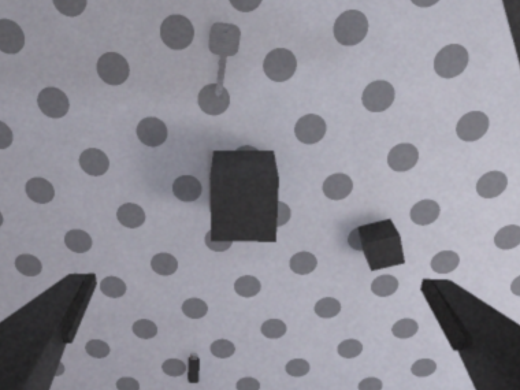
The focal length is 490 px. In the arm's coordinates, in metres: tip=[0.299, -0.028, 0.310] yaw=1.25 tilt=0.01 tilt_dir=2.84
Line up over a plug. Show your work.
Plug: at (193, 368)
Spot straight below the gripper: (244, 79)
Gap right in the image: about -0.047 m
Gap up in the image: about -0.300 m
Image right, in the arm's axes = (cos(yaw), sin(yaw)) = (cos(1.25), sin(1.25)) = (0.315, 0.949)
Image up, in the arm's axes = (-sin(yaw), cos(yaw)) = (-0.949, 0.315)
Move = gap right * image right + gap up * image up = -0.047 * (0.315, 0.949) + (-0.300) * (-0.949, 0.315) = (0.270, -0.139) m
Target = tip + move = (0.299, -0.028) + (0.270, -0.139) = (0.569, -0.167) m
Distance to move = sqrt(0.270^2 + (-0.139)^2) = 0.304 m
Lined up already (within 0.02 m)? 0.304 >= 0.02, so no
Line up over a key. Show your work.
Key: at (223, 47)
Spot straight below the gripper: (244, 79)
Gap right in the image: about -0.017 m
Gap up in the image: about 0.026 m
Image right, in the arm's axes = (cos(yaw), sin(yaw)) = (cos(1.25), sin(1.25)) = (0.315, 0.949)
Image up, in the arm's axes = (-sin(yaw), cos(yaw)) = (-0.949, 0.315)
Move = gap right * image right + gap up * image up = -0.017 * (0.315, 0.949) + 0.026 * (-0.949, 0.315) = (-0.030, -0.008) m
Target = tip + move = (0.299, -0.028) + (-0.030, -0.008) = (0.269, -0.036) m
Distance to move = sqrt((-0.030)^2 + (-0.008)^2) = 0.031 m
Lined up already (within 0.02 m)? 0.031 >= 0.02, so no
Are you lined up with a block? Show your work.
Block: at (244, 196)
Spot straight below the gripper: (244, 79)
Gap right in the image: about 0.000 m
Gap up in the image: about -0.074 m
Image right, in the arm's axes = (cos(yaw), sin(yaw)) = (cos(1.25), sin(1.25)) = (0.315, 0.949)
Image up, in the arm's axes = (-sin(yaw), cos(yaw)) = (-0.949, 0.315)
Move = gap right * image right + gap up * image up = 0.000 * (0.315, 0.949) + (-0.074) * (-0.949, 0.315) = (0.070, -0.023) m
Target = tip + move = (0.299, -0.028) + (0.070, -0.023) = (0.369, -0.051) m
Distance to move = sqrt(0.070^2 + (-0.023)^2) = 0.074 m
Lined up (within 0.02 m)? 0.074 >= 0.02, so no
